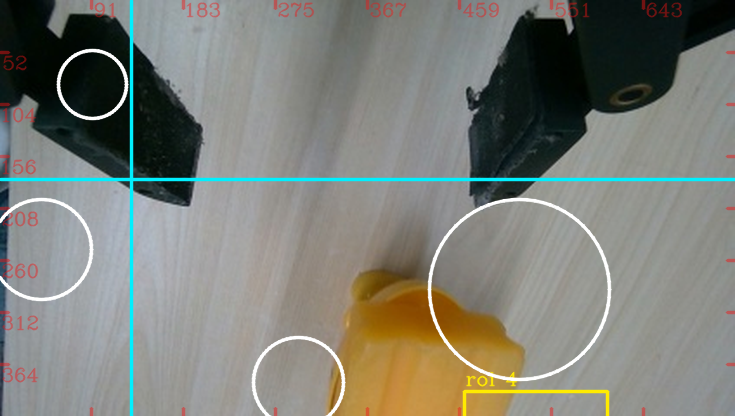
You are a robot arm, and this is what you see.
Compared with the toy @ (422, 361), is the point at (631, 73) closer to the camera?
Yep.
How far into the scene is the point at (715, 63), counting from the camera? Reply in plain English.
The z-distance from the camera to the point at (715, 63) is 8.4 inches.
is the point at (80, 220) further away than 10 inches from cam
Nope.
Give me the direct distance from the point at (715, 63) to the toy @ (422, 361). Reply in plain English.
The vector from the point at (715, 63) to the toy @ (422, 361) has a length of 9.3 inches.
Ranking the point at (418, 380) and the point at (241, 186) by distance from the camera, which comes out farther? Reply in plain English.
For the point at (418, 380) versus the point at (241, 186), the deeper object is the point at (241, 186).
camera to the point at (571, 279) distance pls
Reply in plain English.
From the lens, the point at (571, 279) is about 9.7 inches away.
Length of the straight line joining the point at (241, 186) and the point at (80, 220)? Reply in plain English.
The distance separating the point at (241, 186) and the point at (80, 220) is roughly 3.4 inches.
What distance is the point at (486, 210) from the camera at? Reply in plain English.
The z-distance from the camera to the point at (486, 210) is 8.8 inches.
